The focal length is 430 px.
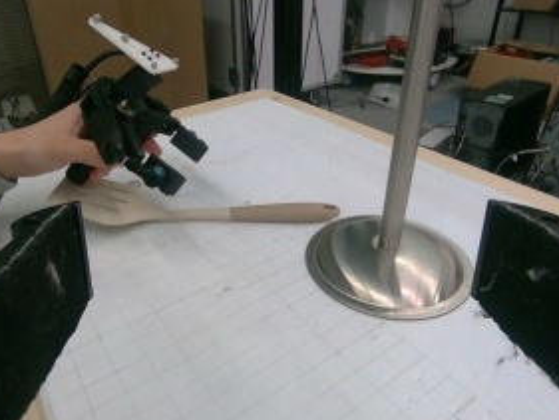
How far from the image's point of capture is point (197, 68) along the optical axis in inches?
86.84

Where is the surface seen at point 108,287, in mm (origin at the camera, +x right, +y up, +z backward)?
(-152, -69, -369)

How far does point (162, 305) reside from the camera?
353 millimetres

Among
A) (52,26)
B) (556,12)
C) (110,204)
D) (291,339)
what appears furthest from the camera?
(556,12)

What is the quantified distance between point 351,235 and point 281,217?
7.5 cm

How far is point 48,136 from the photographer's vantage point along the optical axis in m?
0.388

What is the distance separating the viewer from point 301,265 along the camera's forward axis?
1.313ft

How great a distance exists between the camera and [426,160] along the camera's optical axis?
0.601 m

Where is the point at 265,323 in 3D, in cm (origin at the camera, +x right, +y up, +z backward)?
(-1.2, -8.8, -33.9)

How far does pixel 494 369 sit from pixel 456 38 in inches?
161.46

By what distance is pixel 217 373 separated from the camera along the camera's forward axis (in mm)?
299

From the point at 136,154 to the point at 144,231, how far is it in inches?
3.51

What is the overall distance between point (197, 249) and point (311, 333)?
14.7cm

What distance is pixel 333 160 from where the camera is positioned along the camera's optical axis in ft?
1.934

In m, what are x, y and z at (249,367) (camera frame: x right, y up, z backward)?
(-0.022, -0.110, -0.304)

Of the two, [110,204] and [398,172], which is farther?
[110,204]

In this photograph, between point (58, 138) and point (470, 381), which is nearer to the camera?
point (470, 381)

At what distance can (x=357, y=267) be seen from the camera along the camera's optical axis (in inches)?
15.29

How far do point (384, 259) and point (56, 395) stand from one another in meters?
0.281

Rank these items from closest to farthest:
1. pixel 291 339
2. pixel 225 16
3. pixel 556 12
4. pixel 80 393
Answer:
pixel 80 393, pixel 291 339, pixel 225 16, pixel 556 12

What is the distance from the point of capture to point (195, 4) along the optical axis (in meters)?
2.079

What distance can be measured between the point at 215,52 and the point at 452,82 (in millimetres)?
1855
